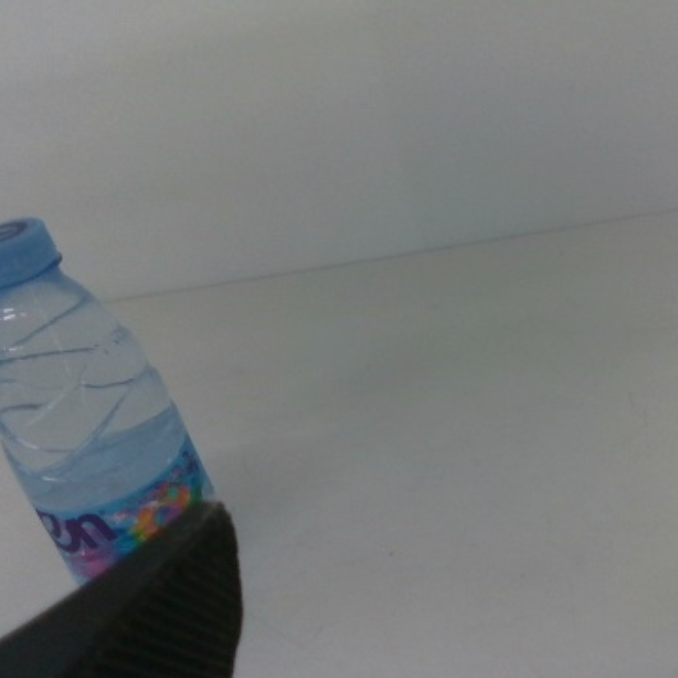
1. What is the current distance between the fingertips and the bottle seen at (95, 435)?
24.8 centimetres.
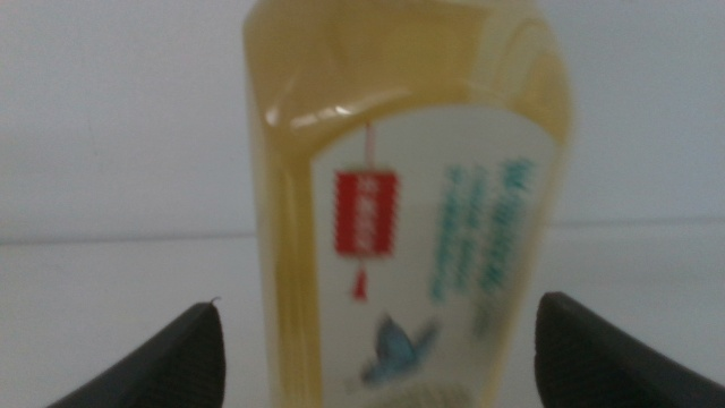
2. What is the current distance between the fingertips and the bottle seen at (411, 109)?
14.4 centimetres.
